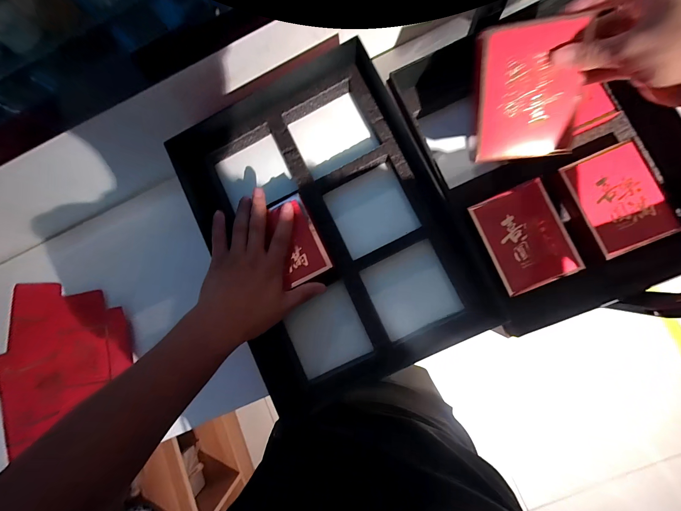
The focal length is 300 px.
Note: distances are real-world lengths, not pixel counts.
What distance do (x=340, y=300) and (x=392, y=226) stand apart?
111 millimetres

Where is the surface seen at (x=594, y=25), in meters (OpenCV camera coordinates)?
(0.224, -0.202, 0.261)

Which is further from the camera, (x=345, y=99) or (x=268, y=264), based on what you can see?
(x=345, y=99)

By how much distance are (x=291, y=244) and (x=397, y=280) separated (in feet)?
0.450

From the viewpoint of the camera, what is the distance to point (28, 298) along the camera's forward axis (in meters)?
0.494

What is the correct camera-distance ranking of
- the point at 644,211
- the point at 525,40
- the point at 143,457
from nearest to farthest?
1. the point at 143,457
2. the point at 525,40
3. the point at 644,211

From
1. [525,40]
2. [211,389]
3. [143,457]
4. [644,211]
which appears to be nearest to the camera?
[143,457]

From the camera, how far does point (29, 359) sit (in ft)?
1.570

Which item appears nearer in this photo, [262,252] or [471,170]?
[262,252]

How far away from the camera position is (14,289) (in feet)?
1.653

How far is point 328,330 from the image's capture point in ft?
1.194

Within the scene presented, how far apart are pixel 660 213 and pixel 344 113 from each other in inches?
15.41

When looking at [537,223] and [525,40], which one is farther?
[537,223]

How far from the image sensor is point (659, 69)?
0.721ft

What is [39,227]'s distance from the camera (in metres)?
0.460

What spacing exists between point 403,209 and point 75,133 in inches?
15.79

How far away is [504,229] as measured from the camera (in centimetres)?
35.6

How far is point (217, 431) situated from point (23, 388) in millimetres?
815

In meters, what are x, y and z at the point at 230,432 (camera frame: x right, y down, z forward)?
(-0.432, 0.695, 1.160)

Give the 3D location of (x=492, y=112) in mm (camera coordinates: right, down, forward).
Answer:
(156, -147, 303)

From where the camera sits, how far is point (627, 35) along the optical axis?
23.2 cm

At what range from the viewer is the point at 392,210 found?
0.368 meters

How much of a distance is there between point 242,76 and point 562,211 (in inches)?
17.36
